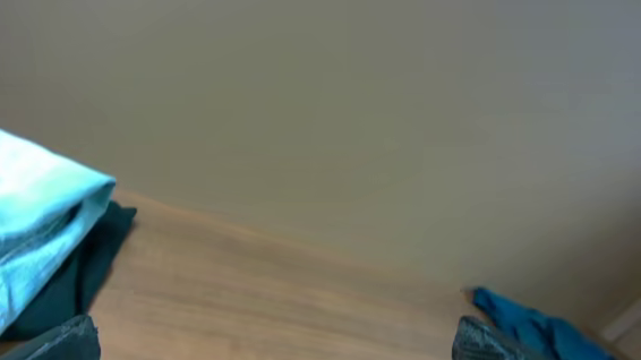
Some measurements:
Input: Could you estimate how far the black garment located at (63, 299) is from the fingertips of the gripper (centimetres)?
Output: 30.1
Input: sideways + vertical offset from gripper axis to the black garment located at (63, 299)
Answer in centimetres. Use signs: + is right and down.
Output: (-19.1, 14.6)
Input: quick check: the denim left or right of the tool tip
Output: left
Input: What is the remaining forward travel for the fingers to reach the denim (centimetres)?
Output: 24.1
